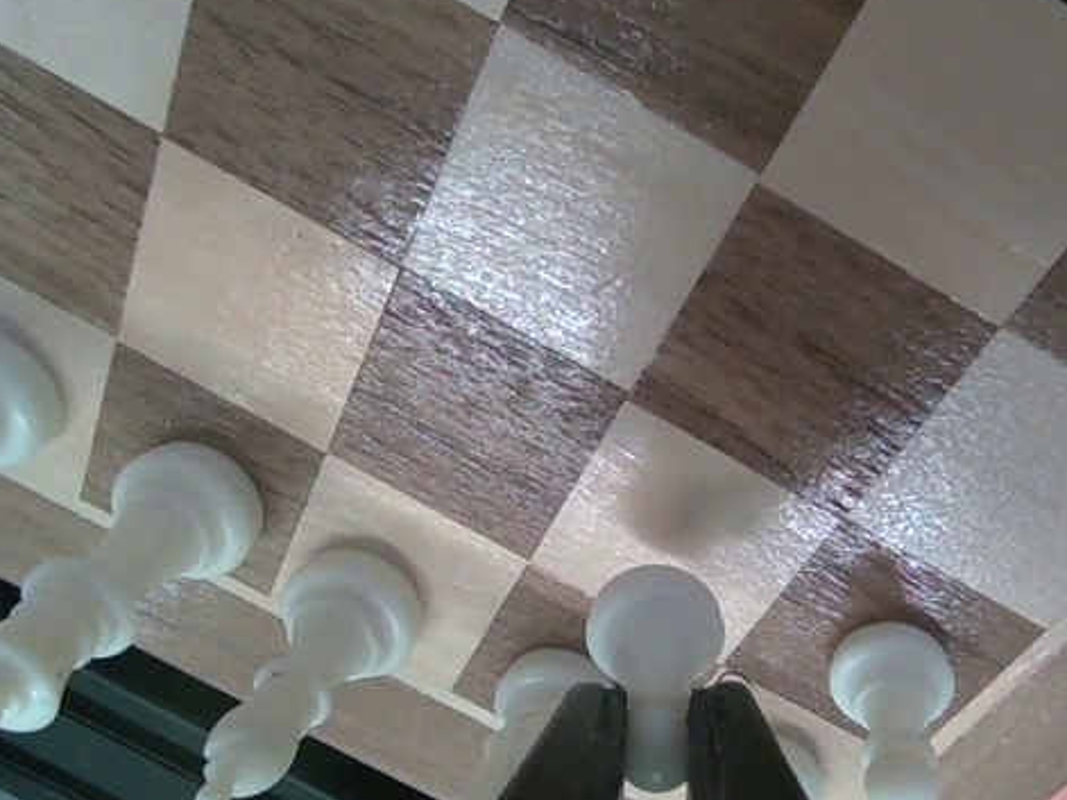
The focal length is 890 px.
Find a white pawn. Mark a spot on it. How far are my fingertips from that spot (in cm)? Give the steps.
Where the fingertips would meet: at (663, 732), depth ≈ 9.5 cm
White pawn: at (352, 610), depth ≈ 12.0 cm
Forward = object depth − fingertip depth = 12.0 − 9.5 = 2.5 cm
Right of the fingertips ≈ -4.2 cm
Down from the fingertips ≈ -0.8 cm
Straight-line distance = √(forward² + right² + down²) = √(2.5² + (-4.2)² + (-0.8)²) = 5.0 cm
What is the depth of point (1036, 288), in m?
0.09
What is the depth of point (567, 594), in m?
0.12
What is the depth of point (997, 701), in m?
0.12
